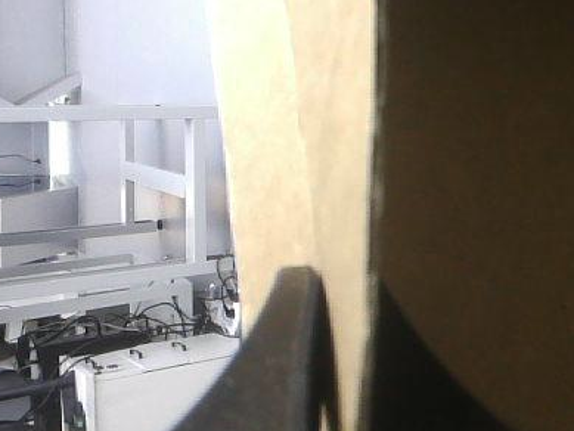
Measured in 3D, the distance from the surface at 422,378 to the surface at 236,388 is 2 cm.
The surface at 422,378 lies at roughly 8 cm from the camera.
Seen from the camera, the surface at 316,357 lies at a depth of 9 cm.
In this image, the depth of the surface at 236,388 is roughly 8 cm.
